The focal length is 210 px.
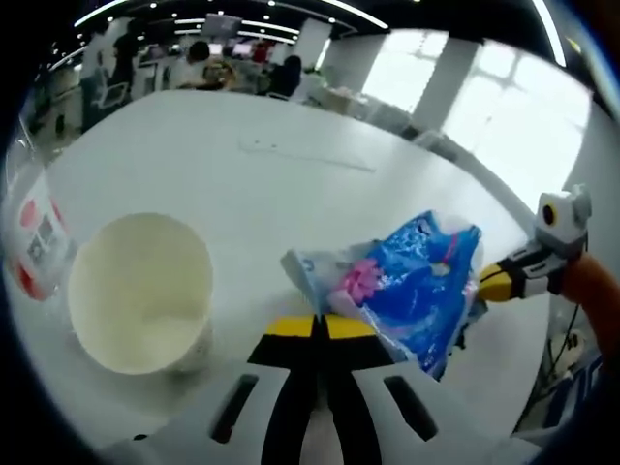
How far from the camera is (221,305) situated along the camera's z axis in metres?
0.131

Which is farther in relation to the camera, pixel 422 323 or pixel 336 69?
pixel 336 69

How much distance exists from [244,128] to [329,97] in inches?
116.98

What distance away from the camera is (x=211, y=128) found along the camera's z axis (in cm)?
35.0

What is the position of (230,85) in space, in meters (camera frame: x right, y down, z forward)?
(-0.956, -1.533, 1.686)

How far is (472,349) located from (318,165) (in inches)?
14.61

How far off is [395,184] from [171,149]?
440 millimetres

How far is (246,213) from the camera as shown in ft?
0.687

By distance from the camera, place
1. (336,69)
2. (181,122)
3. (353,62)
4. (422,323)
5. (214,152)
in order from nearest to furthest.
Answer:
1. (422,323)
2. (214,152)
3. (181,122)
4. (353,62)
5. (336,69)

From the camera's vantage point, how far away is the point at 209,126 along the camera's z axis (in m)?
0.356

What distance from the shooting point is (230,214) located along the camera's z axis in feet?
0.656

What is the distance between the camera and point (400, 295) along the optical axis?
118 millimetres

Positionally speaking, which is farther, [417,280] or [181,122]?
[181,122]

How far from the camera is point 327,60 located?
164.70 inches

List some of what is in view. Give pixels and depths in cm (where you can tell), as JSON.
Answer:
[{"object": "white table", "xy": [291, 184], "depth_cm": 27.8}, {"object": "clear bottle", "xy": [34, 242]}, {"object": "empty white paper cup", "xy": [139, 291]}]

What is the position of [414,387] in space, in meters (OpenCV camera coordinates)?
(0.029, 0.049, 0.043)

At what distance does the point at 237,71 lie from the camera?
1.967 m

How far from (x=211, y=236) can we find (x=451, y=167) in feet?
4.773
